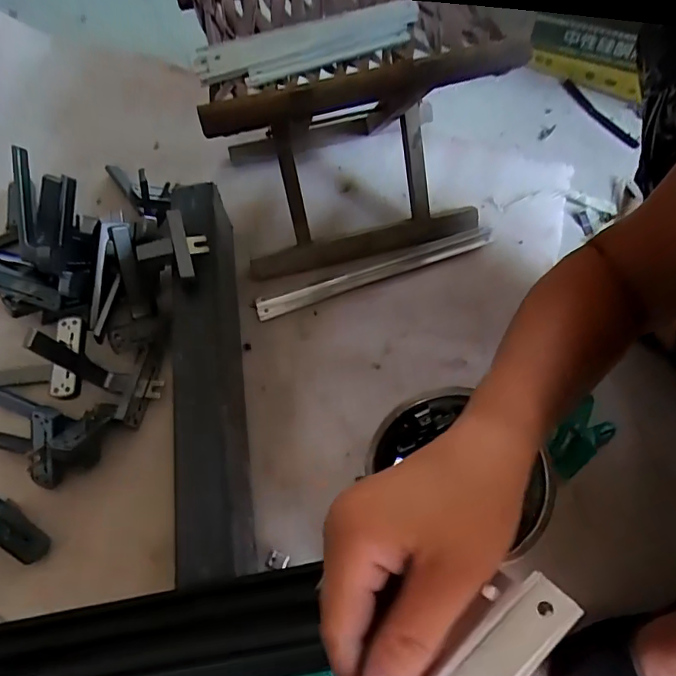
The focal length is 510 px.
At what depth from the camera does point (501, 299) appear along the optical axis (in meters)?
0.662

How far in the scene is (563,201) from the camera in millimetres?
729

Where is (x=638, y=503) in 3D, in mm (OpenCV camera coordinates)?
(348, 192, 595)

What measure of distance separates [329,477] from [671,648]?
35.5cm

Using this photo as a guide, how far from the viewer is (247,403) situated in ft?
2.025

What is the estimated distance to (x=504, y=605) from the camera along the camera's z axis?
0.212 meters

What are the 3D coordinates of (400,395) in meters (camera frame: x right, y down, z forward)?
(0.075, 0.068, 0.613)

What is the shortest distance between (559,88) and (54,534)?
94.0 centimetres

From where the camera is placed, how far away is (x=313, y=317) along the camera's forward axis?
2.191 ft

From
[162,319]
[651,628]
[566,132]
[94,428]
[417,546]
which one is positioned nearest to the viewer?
[417,546]

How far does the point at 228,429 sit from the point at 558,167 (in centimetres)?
59.2

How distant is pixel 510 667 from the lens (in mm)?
196

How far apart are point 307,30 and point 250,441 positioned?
42.6 cm

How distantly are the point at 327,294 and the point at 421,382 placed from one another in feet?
0.554

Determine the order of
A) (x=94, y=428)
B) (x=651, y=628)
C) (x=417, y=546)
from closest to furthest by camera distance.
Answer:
(x=417, y=546), (x=651, y=628), (x=94, y=428)

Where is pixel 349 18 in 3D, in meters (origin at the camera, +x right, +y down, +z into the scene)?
(0.011, -0.314, 0.504)

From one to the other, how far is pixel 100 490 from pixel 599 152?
2.659 feet

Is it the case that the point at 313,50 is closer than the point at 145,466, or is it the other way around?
the point at 313,50

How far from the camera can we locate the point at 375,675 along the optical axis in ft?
0.640

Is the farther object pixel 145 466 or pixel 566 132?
pixel 566 132

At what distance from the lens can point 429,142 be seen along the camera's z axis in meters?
0.746

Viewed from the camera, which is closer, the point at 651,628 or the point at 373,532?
the point at 373,532

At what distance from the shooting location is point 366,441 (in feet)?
1.976
